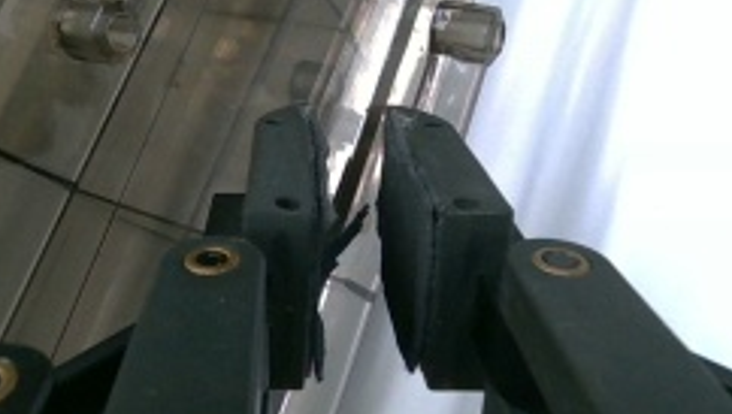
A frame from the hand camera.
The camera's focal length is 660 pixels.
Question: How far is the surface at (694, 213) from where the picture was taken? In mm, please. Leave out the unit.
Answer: 144

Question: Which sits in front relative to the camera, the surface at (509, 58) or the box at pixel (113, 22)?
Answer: box at pixel (113, 22)

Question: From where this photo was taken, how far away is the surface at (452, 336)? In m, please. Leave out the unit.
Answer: 0.083

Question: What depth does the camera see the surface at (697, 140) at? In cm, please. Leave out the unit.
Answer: 14.8

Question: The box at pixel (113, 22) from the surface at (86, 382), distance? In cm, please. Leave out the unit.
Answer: 5.8

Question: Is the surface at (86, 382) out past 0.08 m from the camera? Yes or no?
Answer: No.

